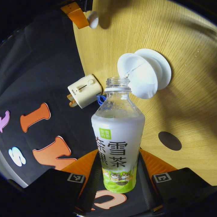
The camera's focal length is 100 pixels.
(1) how far away is the point at x=61, y=46 from the camera in this shot
Give it in centimetres. Round it. Return JSON.
Solution: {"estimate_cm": 69}
(2) Distance of the point at x=95, y=75 from the lens in centimetres? Round it. Return JSON.
Solution: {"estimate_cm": 53}
(3) I want to know how far the point at x=132, y=111 is from the camera. Give it in centimetres. Round it. Return JSON.
Solution: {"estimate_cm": 10}
(4) Does the point at x=115, y=119 lie beyond 5 cm of the camera? Return JSON.
Solution: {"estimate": true}
(5) How far from the camera would you say the point at x=44, y=151 is in centimetres? Round it. Return JSON.
Solution: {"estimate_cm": 52}
(6) Taking the point at x=42, y=149 as the closer one, how much farther is the point at x=66, y=62 in centimetres? Round it. Return JSON.
Solution: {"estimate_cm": 25}
